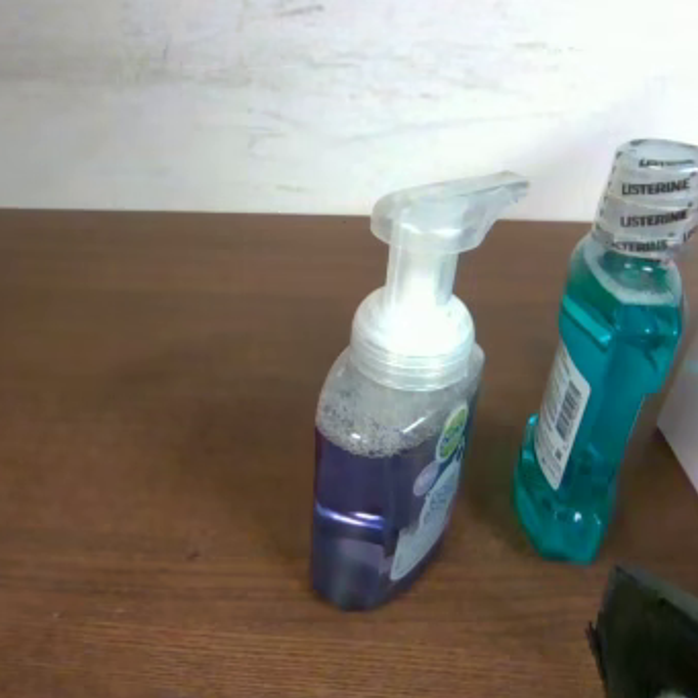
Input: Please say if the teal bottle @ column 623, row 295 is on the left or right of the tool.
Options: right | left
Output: right
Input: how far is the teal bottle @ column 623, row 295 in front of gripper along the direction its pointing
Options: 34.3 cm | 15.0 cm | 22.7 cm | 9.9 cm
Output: 15.0 cm
